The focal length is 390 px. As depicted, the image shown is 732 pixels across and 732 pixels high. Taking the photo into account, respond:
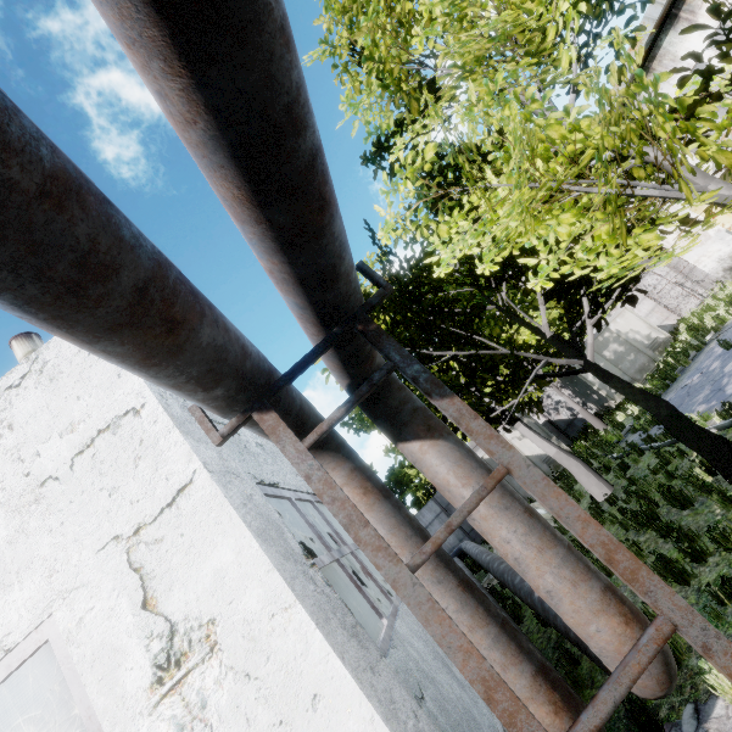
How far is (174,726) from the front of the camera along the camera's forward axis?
3291mm

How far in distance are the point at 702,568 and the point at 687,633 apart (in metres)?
5.62

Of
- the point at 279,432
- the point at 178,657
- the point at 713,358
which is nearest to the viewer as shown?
the point at 279,432

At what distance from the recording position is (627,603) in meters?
3.61

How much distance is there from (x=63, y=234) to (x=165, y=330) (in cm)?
62

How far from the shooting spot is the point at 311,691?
3.25 m

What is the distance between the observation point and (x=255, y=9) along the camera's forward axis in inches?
47.0

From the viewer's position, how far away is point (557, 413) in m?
25.0

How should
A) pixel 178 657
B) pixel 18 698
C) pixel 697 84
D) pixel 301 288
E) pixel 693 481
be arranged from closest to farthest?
pixel 301 288 < pixel 178 657 < pixel 697 84 < pixel 693 481 < pixel 18 698

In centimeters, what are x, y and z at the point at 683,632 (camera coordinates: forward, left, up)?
(209, -167, -140)

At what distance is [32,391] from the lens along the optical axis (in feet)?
15.2

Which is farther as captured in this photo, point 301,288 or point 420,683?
point 420,683

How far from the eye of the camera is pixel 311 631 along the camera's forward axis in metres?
3.40

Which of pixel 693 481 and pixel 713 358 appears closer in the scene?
pixel 693 481

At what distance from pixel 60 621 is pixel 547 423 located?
25.6 metres

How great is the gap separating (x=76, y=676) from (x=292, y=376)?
3442 mm

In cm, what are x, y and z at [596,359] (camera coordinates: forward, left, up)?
(2207, -1302, 37)

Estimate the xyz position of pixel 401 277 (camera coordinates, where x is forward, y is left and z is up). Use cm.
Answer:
(855, -78, 197)

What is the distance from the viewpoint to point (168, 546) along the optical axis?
3803 millimetres

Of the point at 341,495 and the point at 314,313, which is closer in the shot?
the point at 341,495

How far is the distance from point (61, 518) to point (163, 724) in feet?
7.06

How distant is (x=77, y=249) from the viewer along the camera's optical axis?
52.1 inches

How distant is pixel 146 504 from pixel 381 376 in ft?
9.59
